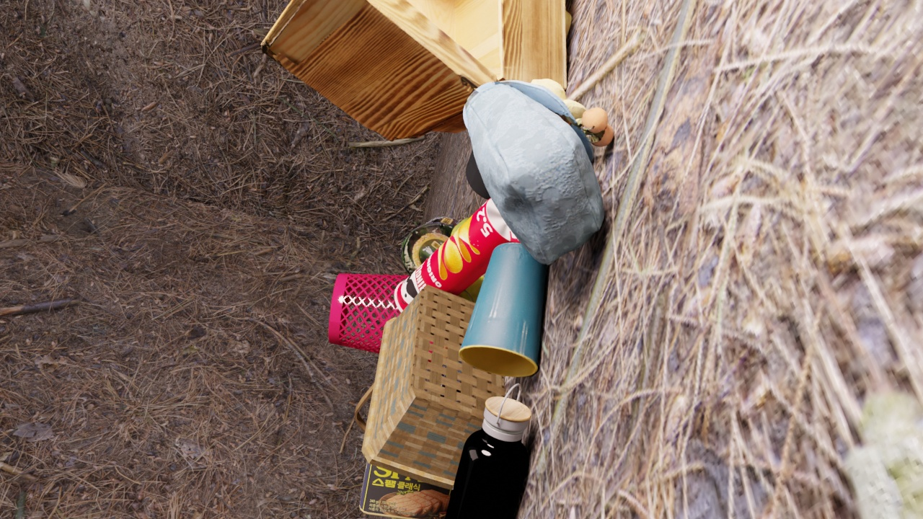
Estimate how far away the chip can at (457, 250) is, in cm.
87.8
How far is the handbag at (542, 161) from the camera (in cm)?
57.7
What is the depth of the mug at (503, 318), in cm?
67.1
